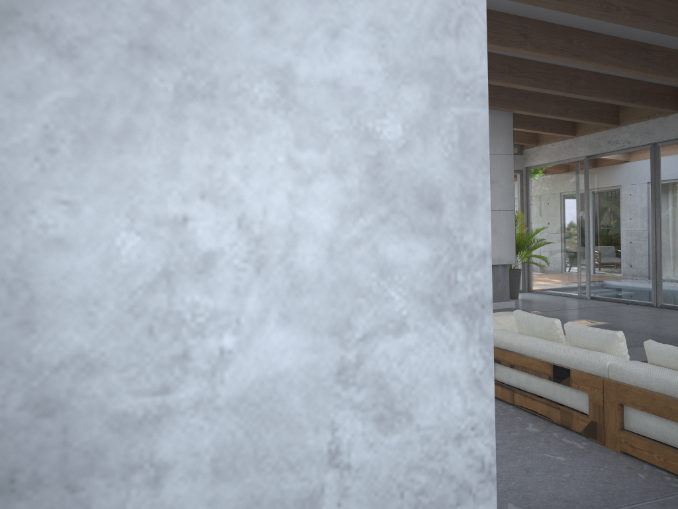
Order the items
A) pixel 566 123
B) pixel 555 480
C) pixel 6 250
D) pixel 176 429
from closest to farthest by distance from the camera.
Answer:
pixel 6 250 → pixel 176 429 → pixel 555 480 → pixel 566 123

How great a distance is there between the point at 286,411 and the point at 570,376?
369 centimetres

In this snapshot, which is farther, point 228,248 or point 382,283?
point 382,283

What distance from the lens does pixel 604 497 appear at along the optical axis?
2917mm

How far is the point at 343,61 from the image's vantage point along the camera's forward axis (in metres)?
0.59

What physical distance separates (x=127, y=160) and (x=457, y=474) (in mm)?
473

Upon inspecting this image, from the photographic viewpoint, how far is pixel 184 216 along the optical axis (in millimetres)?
546

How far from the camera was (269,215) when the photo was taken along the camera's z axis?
0.57m

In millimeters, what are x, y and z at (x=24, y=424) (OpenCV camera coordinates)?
(-270, 146, 505)

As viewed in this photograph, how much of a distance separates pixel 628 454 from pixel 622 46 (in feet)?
18.6

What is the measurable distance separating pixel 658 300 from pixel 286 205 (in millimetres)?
10753

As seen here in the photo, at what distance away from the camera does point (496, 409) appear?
14.5 ft

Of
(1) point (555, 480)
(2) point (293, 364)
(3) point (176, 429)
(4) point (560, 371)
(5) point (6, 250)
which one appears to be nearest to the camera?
(5) point (6, 250)

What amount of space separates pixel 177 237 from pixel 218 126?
0.37ft

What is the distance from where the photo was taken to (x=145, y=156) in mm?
534

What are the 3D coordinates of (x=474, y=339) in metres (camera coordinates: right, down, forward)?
(0.15, 0.09, 0.65)

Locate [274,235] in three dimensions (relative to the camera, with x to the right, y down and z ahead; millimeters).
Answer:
(-63, -18, 575)

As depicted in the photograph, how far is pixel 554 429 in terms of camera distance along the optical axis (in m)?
3.94

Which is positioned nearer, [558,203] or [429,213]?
[429,213]

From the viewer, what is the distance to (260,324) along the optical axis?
57cm

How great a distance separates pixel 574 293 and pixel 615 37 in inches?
224

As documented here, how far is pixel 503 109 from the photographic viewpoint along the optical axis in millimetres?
9552

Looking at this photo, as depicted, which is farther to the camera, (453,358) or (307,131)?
(453,358)
